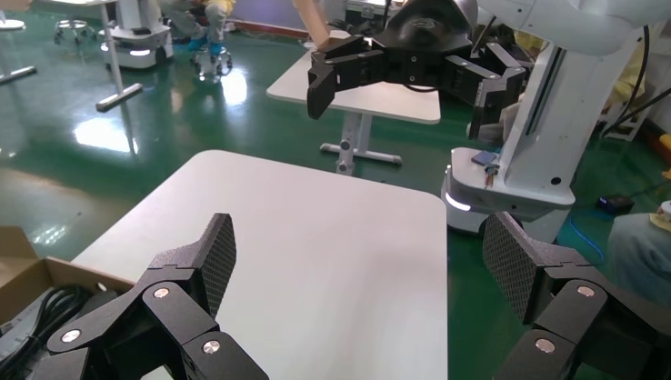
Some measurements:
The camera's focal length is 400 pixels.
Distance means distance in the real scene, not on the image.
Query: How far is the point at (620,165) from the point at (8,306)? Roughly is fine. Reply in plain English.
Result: I get 3.6 meters.
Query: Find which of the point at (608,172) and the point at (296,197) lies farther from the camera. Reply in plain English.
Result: The point at (608,172), I'd say.
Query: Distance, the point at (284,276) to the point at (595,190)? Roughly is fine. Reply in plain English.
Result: 2.7 meters
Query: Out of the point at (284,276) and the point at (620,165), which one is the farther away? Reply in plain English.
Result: My answer is the point at (620,165).
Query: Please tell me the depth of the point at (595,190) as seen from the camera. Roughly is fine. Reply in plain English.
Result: I'd say 2.6 meters.
